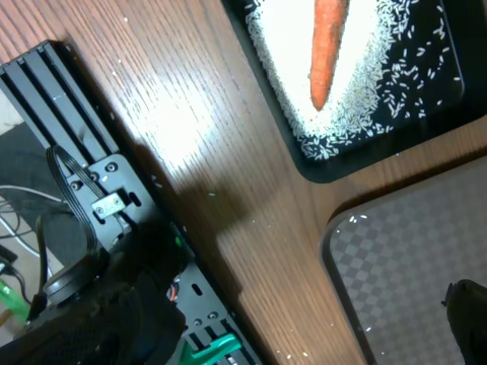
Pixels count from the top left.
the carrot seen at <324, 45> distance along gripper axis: 22.6 centimetres.
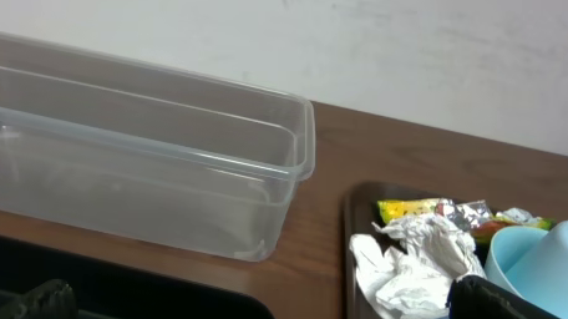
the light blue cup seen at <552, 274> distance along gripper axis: 14.1 centimetres.
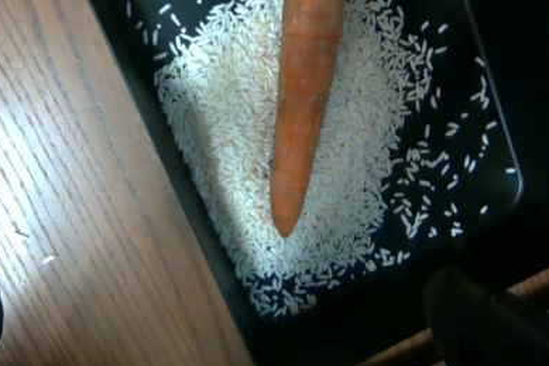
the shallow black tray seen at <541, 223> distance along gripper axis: 12.5 centimetres.
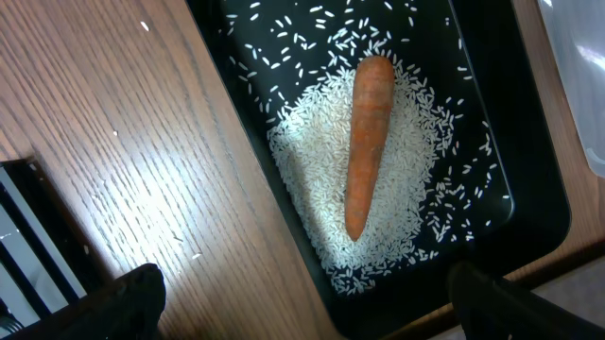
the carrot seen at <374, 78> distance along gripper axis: 13.6 centimetres.
